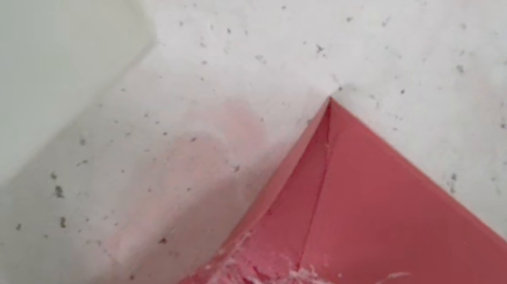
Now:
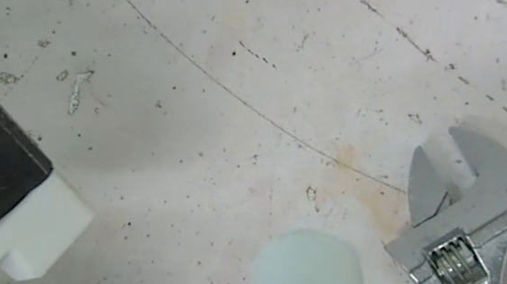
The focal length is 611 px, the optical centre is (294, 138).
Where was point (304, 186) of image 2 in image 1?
out of view
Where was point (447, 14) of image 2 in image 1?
out of view
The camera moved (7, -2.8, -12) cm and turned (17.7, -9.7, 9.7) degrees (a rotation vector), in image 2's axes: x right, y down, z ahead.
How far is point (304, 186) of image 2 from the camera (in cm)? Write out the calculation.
In image 1: out of view, so can't triangulate
Depth by eye ≈ 25.3 cm
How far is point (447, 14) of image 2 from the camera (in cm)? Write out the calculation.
In image 1: out of view, so can't triangulate
Depth by eye ≈ 25.3 cm
